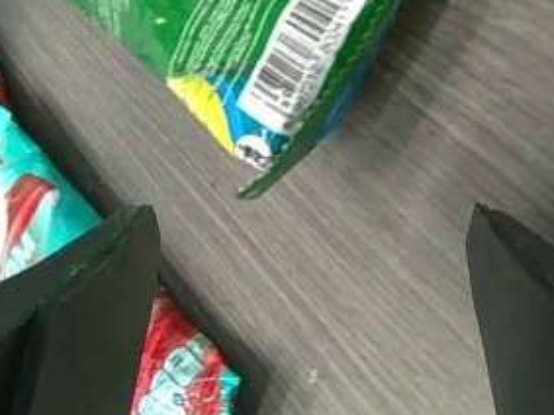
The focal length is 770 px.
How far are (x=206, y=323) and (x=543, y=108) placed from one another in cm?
12.7

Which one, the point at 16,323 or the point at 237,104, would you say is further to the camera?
the point at 237,104

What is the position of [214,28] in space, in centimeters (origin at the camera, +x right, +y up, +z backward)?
(-1.5, 4.2, -17.9)

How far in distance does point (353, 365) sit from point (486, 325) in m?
0.059

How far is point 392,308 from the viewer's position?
18.0 cm

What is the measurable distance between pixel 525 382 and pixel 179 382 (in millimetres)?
127

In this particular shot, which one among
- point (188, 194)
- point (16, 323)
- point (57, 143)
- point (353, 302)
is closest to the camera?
point (16, 323)

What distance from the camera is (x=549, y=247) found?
0.115 meters

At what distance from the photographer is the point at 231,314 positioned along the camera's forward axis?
22.6 centimetres

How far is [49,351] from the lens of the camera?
0.095m

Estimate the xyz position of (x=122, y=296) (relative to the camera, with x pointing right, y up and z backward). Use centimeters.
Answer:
(-2.5, -1.4, -12.7)

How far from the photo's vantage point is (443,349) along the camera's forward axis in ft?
0.556

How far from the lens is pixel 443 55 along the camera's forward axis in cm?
16.4

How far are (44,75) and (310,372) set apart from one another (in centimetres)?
17.7

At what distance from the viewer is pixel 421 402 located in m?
0.175

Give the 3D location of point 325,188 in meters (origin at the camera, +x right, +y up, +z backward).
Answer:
(0.013, 0.005, -0.194)

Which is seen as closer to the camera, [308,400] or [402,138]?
[402,138]

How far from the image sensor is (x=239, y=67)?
0.175 metres

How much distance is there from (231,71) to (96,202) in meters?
0.122

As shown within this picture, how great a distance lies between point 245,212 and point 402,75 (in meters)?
0.067

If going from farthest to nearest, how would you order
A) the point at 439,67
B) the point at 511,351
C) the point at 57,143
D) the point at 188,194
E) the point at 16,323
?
1. the point at 57,143
2. the point at 188,194
3. the point at 439,67
4. the point at 511,351
5. the point at 16,323

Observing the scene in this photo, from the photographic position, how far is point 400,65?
17.3cm
